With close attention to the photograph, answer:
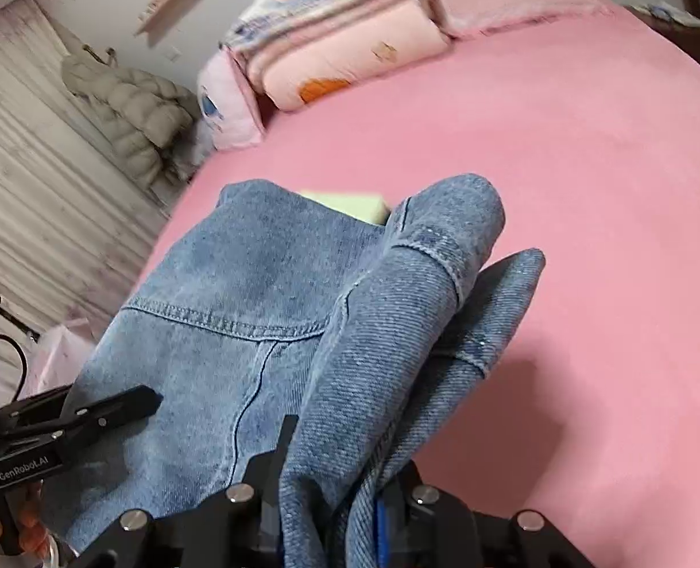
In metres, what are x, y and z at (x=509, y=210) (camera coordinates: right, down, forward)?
(0.214, -0.104, 0.436)

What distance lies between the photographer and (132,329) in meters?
0.168

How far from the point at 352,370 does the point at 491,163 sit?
1.730ft

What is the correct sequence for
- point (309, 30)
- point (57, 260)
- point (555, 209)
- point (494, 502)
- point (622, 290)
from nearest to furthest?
point (494, 502) < point (622, 290) < point (555, 209) < point (309, 30) < point (57, 260)

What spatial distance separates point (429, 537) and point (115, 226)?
85.82 inches

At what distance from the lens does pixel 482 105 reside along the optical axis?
24.77 inches

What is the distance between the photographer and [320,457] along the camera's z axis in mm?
78

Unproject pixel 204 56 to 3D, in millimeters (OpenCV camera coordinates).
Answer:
(-815, -1381, 1629)

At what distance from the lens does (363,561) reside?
0.210 ft

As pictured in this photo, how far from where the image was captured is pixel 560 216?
38.9 cm

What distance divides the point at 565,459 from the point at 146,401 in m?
0.317

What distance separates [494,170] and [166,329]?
504mm

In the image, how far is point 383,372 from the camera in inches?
3.38

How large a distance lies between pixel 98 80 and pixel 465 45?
1.729 meters

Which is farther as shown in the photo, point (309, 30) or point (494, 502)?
point (309, 30)

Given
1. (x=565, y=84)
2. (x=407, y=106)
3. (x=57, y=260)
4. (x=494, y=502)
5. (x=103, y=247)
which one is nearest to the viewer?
(x=494, y=502)

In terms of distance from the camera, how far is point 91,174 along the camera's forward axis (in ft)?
5.204

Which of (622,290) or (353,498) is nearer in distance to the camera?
(353,498)

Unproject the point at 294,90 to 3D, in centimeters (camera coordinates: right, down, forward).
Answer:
(-17.6, -66.9, 106.6)

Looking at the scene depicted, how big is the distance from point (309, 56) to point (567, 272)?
102.6 centimetres

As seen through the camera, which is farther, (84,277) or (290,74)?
(84,277)

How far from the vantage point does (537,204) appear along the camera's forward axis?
16.49 inches

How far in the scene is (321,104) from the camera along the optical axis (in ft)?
3.492
